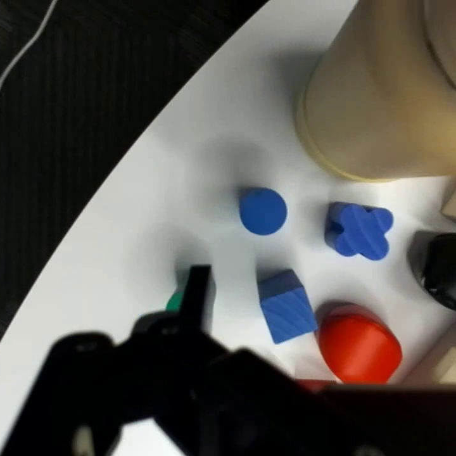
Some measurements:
The blue clover-shaped block near x=360, y=231 is offset from the blue cylinder near x=263, y=211, in the camera's directions, by 6.5 centimeters to the right, 1.2 centimeters down and 2.4 centimeters forward.
In the image, the blue clover-shaped block near x=360, y=231 is, relative to the square-sided blue block near x=288, y=306, on the right.
the on-screen vertical direction for getting the blue cylinder to the red block near x=358, y=349 is down
To place the red block near x=358, y=349 at the square-sided blue block near x=288, y=306, the robot would have to move it horizontally to the left in the image.
In image terms, the vertical direction the blue clover-shaped block near x=360, y=231 must move to reach the square-sided blue block near x=288, y=306 is down.
